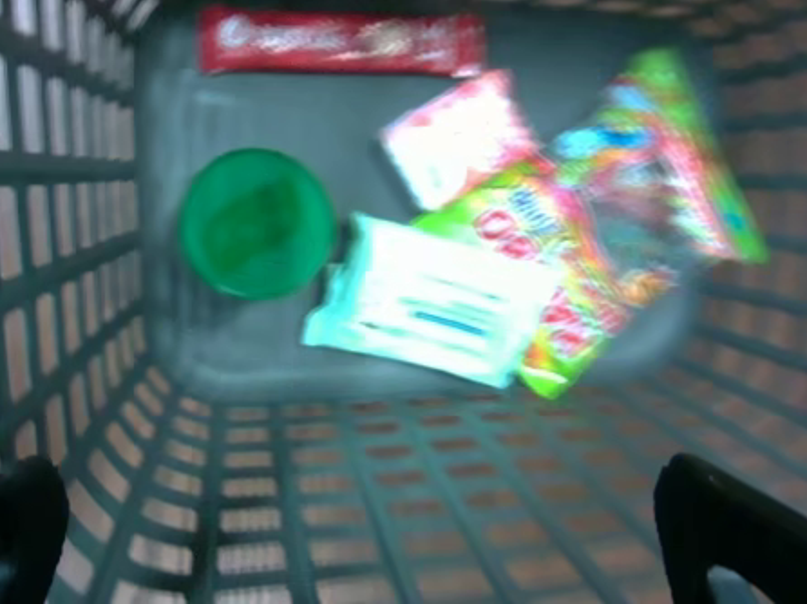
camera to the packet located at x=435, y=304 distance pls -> About 33.7 centimeters from the camera.
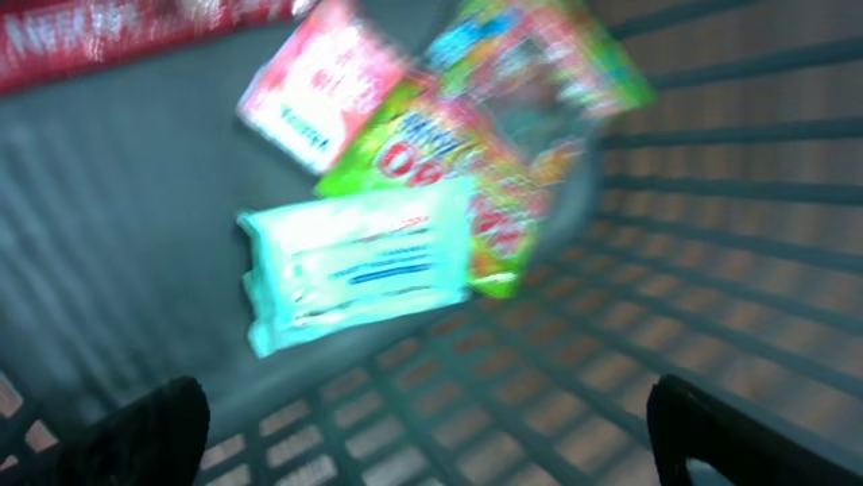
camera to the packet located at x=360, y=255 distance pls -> About 23.6 centimeters from the camera.
